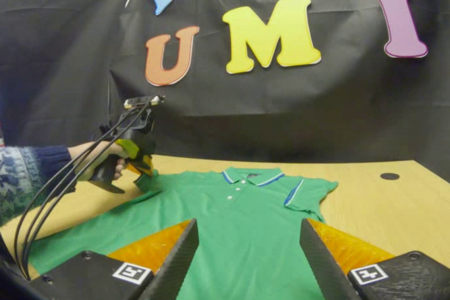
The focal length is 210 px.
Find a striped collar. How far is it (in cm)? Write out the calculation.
Pixel: (260, 176)
Edges: (223, 176), (280, 177)
Span in the image = sqrt((280 - 223)^2 + (177 - 176)^2) = 57 px
Physical span: about 15.5 cm
Depth = focal length * physical span / span in the image = 210 * 15.5 / 57 = 57.1 cm
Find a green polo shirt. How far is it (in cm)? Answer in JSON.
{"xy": [254, 242], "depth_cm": 28.1}
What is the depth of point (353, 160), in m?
0.644
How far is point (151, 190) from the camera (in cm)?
47.0
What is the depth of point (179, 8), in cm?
84.2
